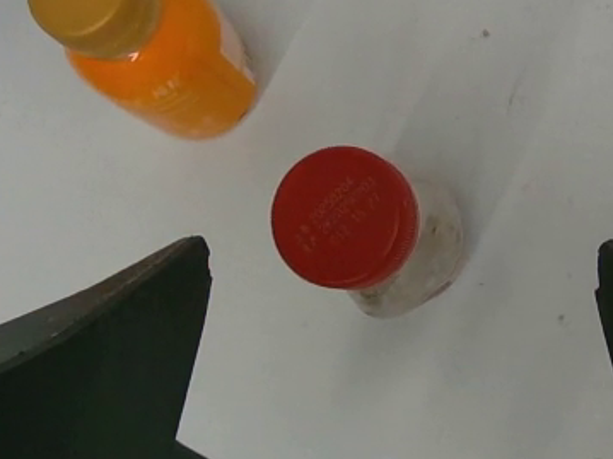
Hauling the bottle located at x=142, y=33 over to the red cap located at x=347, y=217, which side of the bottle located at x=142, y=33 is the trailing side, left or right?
Left
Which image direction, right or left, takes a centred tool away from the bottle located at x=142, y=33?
Right
